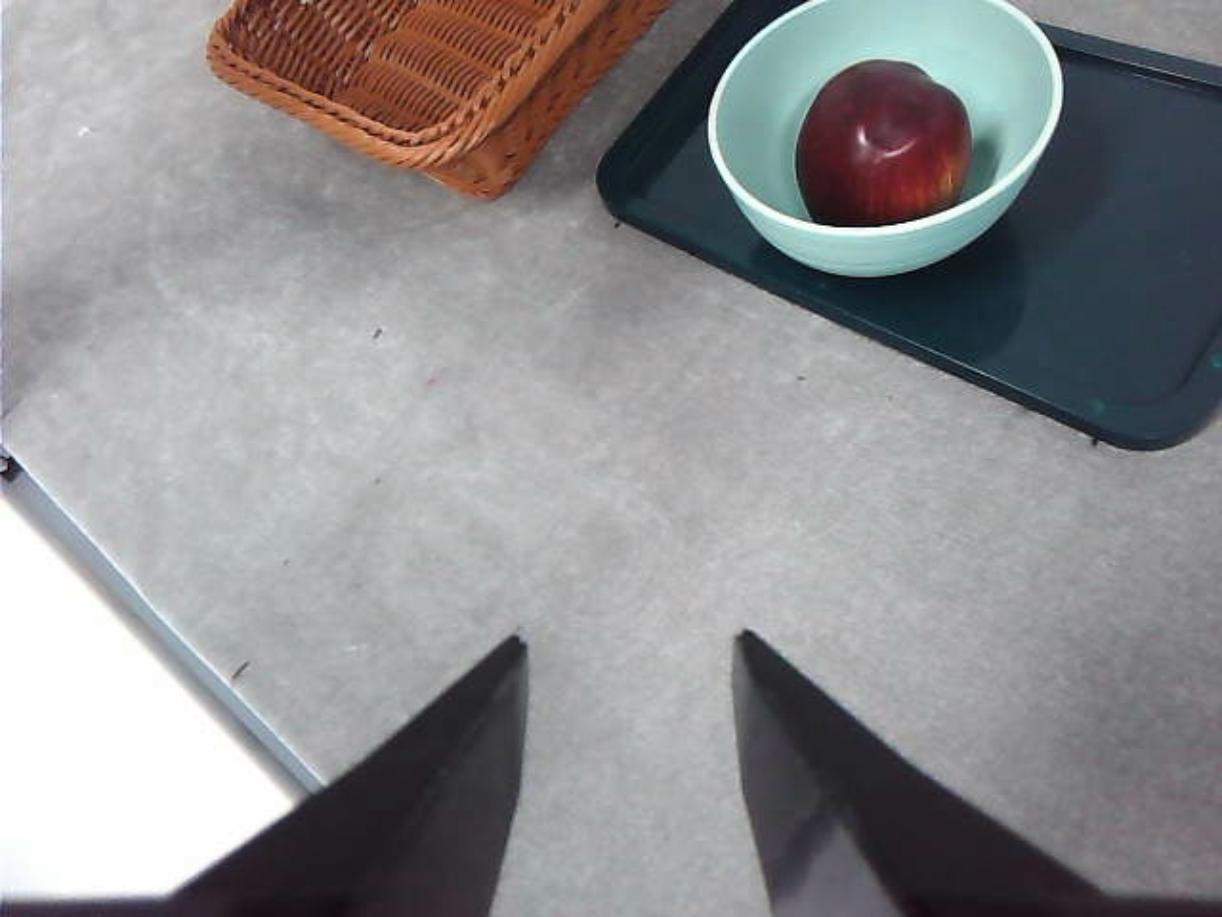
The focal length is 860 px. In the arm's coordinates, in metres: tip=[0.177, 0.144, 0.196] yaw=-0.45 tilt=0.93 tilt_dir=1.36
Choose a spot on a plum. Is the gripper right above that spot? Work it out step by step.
Plum: at (883, 142)
Going straight down, the gripper lands at: (795, 819)
Offset right in the image ≈ 0.058 m
Offset up in the image ≈ 0.209 m
Image right, in the arm's axes = (cos(yaw), sin(yaw)) = (cos(-0.45), sin(-0.45)) = (0.900, -0.435)
Image up, in the arm's axes = (-sin(yaw), cos(yaw)) = (0.435, 0.900)
Move = offset right × image right + offset up × image up = 0.058 × (0.900, -0.435) + 0.209 × (0.435, 0.900) = (0.143, 0.163) m
Target = tip + move = (0.177, 0.144) + (0.143, 0.163) = (0.320, 0.307) m
Distance to move = √(0.143² + 0.163²) = 0.217 m
Lined up (within 0.02 m)? 0.217 ≥ 0.02, so no
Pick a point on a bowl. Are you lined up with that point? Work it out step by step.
Bowl: at (751, 134)
Going straight down, the gripper lands at: (795, 819)
Offset right in the image ≈ 0.013 m, ignoring height (the point only appears left of the landing spot because of the viewpoint)
Offset up in the image ≈ 0.243 m
Image right, in the arm's axes = (cos(yaw), sin(yaw)) = (cos(-0.45), sin(-0.45)) = (0.900, -0.435)
Image up, in the arm's axes = (-sin(yaw), cos(yaw)) = (0.435, 0.900)
Move = offset right × image right + offset up × image up = 0.013 × (0.900, -0.435) + 0.243 × (0.435, 0.900) = (0.117, 0.213) m
Target = tip + move = (0.177, 0.144) + (0.117, 0.213) = (0.294, 0.357) m
Distance to move = √(0.117² + 0.213²) = 0.243 m
Lined up (within 0.02 m)? 0.243 ≥ 0.02, so no
